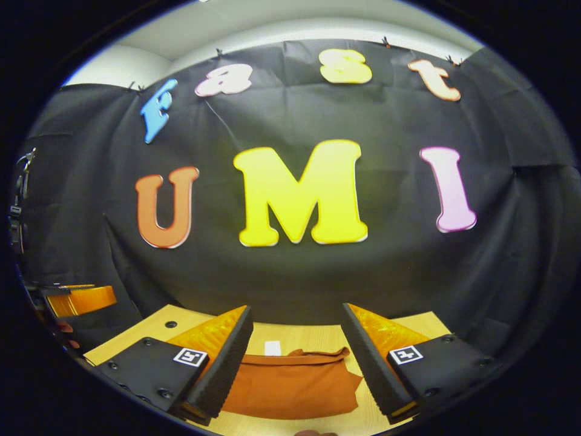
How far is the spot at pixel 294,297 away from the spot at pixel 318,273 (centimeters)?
It comes to 11.7 cm.
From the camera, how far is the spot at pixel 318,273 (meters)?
Somewhere near 0.512 m.
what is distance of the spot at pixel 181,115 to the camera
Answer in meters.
Its depth is about 0.551 m.
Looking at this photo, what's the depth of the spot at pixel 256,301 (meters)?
Roughly 0.560 m from the viewpoint.
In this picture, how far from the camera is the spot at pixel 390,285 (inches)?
The spot at pixel 390,285 sits about 19.0 in away.
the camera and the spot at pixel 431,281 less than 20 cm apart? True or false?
false
